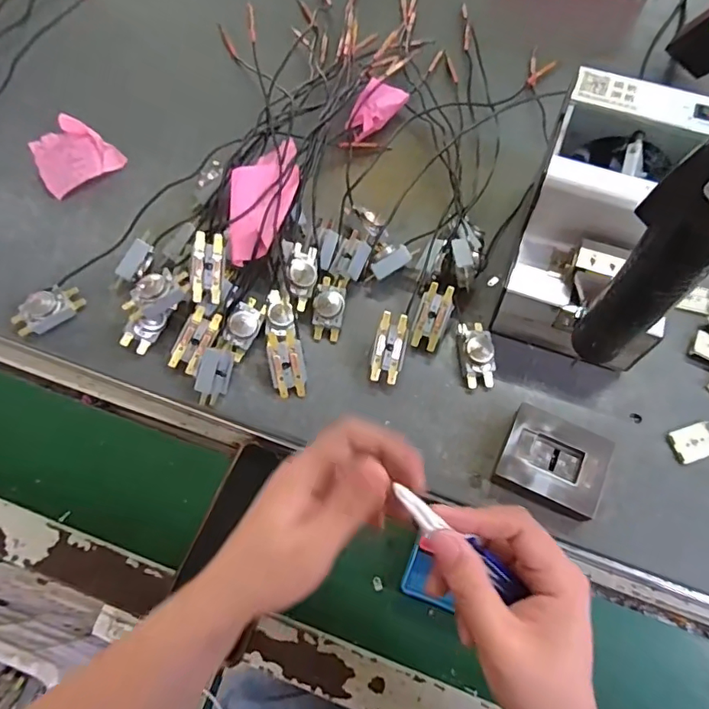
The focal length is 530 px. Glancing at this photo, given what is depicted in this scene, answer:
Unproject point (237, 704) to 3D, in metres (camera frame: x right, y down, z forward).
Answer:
(-0.110, 0.337, 0.520)

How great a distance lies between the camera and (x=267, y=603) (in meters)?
0.282

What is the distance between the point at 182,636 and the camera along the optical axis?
0.299 meters

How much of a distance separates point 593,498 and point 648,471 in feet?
0.210

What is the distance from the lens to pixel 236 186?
1.602ft

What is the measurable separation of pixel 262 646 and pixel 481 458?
0.229 m

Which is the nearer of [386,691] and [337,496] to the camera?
[337,496]

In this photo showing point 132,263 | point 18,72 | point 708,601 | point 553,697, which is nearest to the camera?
point 553,697

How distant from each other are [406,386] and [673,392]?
23.5 centimetres

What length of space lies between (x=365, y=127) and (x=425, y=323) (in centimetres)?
22.2

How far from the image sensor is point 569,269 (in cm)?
39.2

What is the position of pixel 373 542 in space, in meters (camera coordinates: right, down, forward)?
(0.017, 0.156, 0.440)

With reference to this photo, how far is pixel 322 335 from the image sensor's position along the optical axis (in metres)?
0.482

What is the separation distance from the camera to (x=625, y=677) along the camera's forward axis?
406 mm

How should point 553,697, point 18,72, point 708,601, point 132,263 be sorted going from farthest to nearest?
point 18,72
point 132,263
point 708,601
point 553,697

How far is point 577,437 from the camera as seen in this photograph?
412 mm

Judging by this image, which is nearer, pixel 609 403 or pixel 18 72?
pixel 609 403

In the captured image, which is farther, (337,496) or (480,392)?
(480,392)

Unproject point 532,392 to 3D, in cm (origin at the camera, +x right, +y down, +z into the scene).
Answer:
(15.7, 3.3, 45.2)

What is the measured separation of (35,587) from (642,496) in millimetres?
834

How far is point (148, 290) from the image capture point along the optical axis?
45.2cm

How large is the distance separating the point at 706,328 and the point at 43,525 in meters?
0.604

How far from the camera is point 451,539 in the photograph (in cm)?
26.3
